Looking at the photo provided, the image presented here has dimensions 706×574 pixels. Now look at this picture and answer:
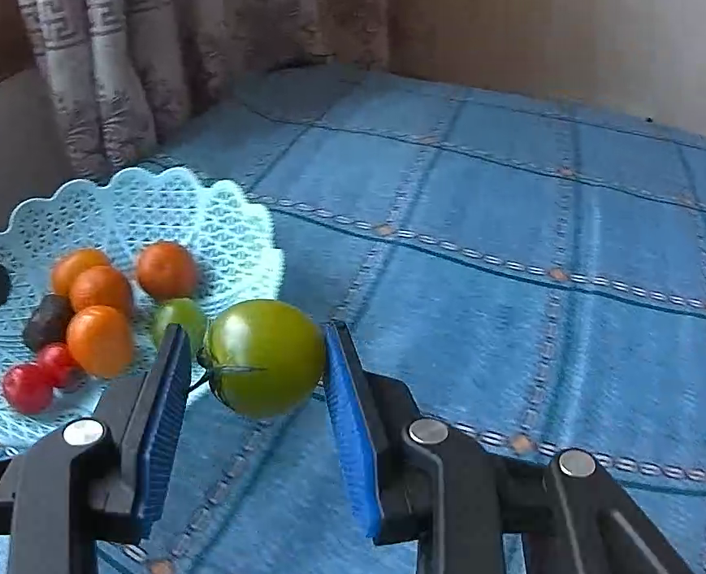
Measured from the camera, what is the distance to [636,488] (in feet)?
0.708

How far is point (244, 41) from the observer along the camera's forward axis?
577 millimetres

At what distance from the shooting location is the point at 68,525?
53 mm

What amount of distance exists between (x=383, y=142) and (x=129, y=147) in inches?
8.79

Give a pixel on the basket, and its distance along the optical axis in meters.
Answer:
(130, 202), 0.323 meters

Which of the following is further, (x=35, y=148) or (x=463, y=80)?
(x=463, y=80)

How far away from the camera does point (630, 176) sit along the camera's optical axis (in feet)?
1.327

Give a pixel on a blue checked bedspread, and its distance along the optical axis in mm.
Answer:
(586, 292), 312 mm

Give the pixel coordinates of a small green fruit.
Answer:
(179,318)

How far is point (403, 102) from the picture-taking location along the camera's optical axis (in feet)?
1.661

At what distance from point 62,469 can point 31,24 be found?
405 mm

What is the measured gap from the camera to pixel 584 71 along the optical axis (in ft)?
3.239

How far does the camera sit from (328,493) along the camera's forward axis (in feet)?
0.733

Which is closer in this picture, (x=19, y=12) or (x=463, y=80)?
(x=19, y=12)

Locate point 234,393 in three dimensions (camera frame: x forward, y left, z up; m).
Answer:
(0.111, 0.026, -0.025)

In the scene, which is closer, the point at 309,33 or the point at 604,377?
the point at 604,377

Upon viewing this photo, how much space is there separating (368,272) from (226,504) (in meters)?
0.172

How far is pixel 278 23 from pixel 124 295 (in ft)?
1.563

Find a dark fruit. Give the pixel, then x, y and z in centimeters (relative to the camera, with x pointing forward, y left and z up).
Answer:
(45, 320), at (25.3, 17.7, -2.5)

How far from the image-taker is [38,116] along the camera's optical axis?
15.15 inches

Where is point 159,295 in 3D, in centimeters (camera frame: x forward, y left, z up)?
(28.8, 11.6, -0.7)
